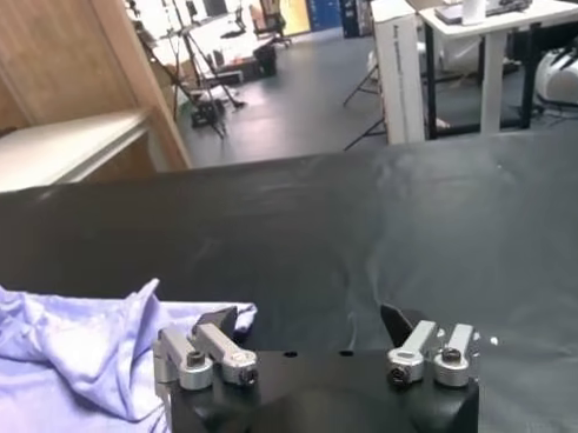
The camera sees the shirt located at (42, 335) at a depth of 36.3 centimetres.
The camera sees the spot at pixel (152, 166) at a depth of 140.8 centimetres.
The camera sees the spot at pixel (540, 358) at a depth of 27.4 centimetres.
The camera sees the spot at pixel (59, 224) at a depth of 67.1 centimetres.
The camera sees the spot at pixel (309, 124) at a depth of 322.6 centimetres.
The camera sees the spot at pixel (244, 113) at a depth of 389.3 centimetres.
